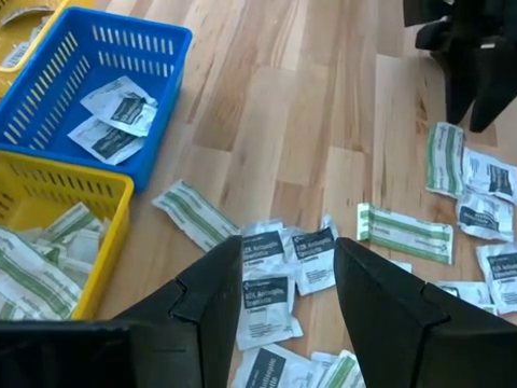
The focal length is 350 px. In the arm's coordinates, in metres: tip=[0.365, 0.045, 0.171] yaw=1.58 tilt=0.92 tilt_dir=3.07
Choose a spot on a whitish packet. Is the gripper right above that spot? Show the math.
Whitish packet: at (276, 368)
Spot straight below the gripper: (256, 346)
Offset right in the image ≈ 0.014 m
Offset up in the image ≈ -0.014 m
Image right, in the arm's axes = (cos(yaw), sin(yaw)) = (cos(1.58), sin(1.58)) = (-0.009, 1.000)
Image up, in the arm's axes = (-sin(yaw), cos(yaw)) = (-1.000, -0.009)
Move = offset right × image right + offset up × image up = 0.014 × (-0.009, 1.000) + (-0.014) × (-1.000, -0.009) = (0.014, 0.014) m
New position = tip + move = (0.365, 0.045) + (0.014, 0.014) = (0.379, 0.059) m
Length of the move = √(0.014² + 0.014²) = 0.01980 m
Lined up (within 0.02 m)? 0.01980 < 0.02, so yes
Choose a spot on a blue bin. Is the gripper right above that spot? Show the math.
Blue bin: at (101, 46)
Spot straight below the gripper: (256, 346)
Offset right in the image ≈ -0.152 m
Offset up in the image ≈ 0.252 m
Image right, in the arm's axes = (cos(yaw), sin(yaw)) = (cos(1.58), sin(1.58)) = (-0.009, 1.000)
Image up, in the arm's axes = (-sin(yaw), cos(yaw)) = (-1.000, -0.009)
Move = offset right × image right + offset up × image up = -0.152 × (-0.009, 1.000) + 0.252 × (-1.000, -0.009) = (-0.251, -0.154) m
New position = tip + move = (0.365, 0.045) + (-0.251, -0.154) = (0.114, -0.109) m
Length of the move = √((-0.251)² + (-0.154)²) = 0.294 m
Lined up (within 0.02 m)? 0.294 ≥ 0.02, so no
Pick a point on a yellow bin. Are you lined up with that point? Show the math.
Yellow bin: at (10, 189)
Spot straight below the gripper: (256, 346)
Offset right in the image ≈ -0.190 m
Offset up in the image ≈ 0.104 m
Image right, in the arm's axes = (cos(yaw), sin(yaw)) = (cos(1.58), sin(1.58)) = (-0.009, 1.000)
Image up, in the arm's axes = (-sin(yaw), cos(yaw)) = (-1.000, -0.009)
Move = offset right × image right + offset up × image up = -0.190 × (-0.009, 1.000) + 0.104 × (-1.000, -0.009) = (-0.102, -0.191) m
New position = tip + move = (0.365, 0.045) + (-0.102, -0.191) = (0.263, -0.146) m
Length of the move = √((-0.102)² + (-0.191)²) = 0.217 m
Lined up (within 0.02 m)? 0.217 ≥ 0.02, so no
